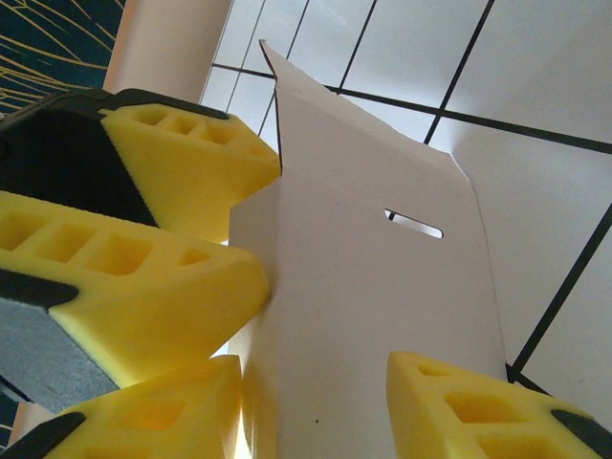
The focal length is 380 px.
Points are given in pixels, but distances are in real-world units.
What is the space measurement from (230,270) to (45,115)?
89 millimetres

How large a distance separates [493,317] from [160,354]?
14.8 cm

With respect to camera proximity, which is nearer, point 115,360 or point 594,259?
point 115,360

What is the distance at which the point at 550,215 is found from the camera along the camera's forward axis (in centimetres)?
16.3

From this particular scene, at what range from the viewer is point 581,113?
160 millimetres

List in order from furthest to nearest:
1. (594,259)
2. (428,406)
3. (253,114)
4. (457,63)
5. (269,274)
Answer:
(253,114) → (457,63) → (594,259) → (269,274) → (428,406)

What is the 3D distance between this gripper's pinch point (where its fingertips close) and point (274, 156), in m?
0.064

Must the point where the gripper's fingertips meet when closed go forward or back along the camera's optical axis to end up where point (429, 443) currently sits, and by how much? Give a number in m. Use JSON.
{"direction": "back", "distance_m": 0.030}

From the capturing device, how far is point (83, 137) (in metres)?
0.121

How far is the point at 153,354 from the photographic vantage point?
7.7 cm

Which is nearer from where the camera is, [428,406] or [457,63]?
[428,406]

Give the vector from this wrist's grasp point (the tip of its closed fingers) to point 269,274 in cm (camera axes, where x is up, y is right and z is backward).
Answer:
(2.4, -1.2, -0.5)

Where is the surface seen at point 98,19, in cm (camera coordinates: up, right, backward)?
(29.5, -28.7, -51.6)

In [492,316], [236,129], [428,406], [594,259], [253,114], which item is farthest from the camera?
[253,114]

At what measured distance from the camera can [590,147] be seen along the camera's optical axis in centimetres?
15.5

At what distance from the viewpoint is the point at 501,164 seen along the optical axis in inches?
7.20

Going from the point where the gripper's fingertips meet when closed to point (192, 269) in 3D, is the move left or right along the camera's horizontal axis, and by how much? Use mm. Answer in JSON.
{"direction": "left", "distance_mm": 25}

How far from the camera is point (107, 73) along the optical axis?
54.6 centimetres

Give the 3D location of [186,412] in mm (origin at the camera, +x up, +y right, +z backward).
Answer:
(-31, -20, -65)

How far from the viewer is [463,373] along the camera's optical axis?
7.5 centimetres

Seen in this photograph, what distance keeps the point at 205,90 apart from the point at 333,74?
0.285 metres

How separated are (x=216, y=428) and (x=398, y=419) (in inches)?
1.56

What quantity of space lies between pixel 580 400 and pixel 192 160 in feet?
0.550

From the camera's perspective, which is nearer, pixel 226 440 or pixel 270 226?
pixel 226 440

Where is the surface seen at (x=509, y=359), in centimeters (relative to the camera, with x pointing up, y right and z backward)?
(-5.6, 9.0, -16.6)

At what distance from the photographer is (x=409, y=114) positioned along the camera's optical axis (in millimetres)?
233

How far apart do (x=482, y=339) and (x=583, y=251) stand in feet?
0.177
